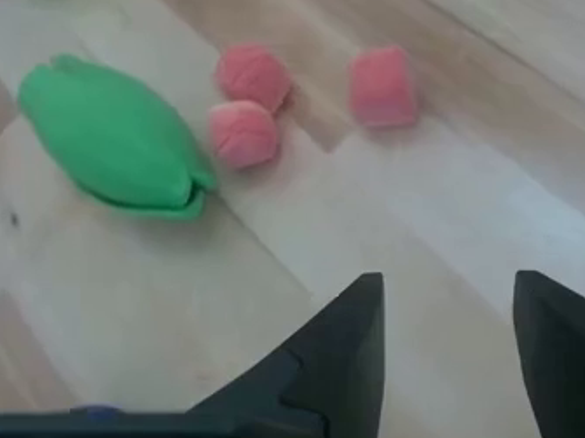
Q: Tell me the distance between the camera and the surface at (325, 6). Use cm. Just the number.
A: 25.6
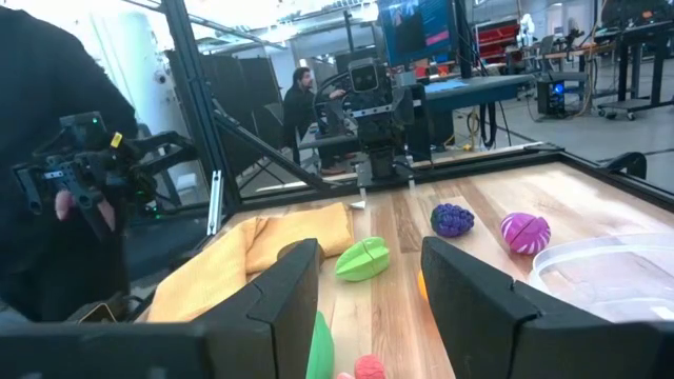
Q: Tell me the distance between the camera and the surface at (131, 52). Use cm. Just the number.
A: 396.3
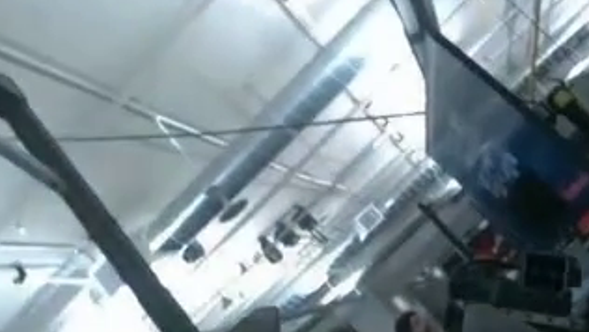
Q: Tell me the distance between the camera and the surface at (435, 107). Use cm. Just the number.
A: 137.0
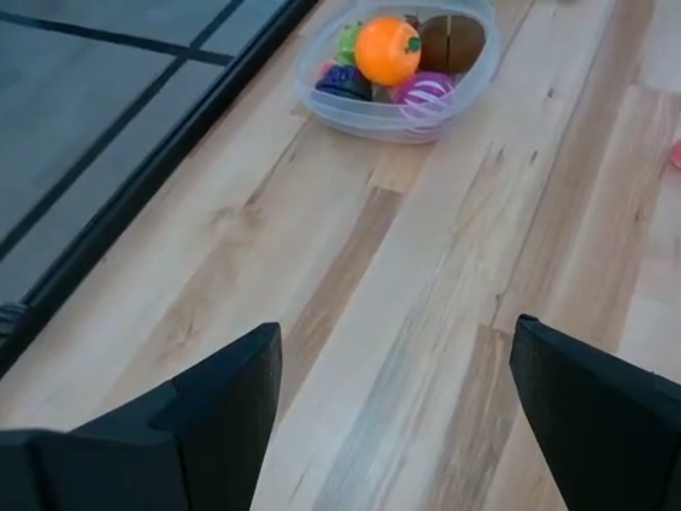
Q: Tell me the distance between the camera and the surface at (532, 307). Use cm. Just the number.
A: 30.8
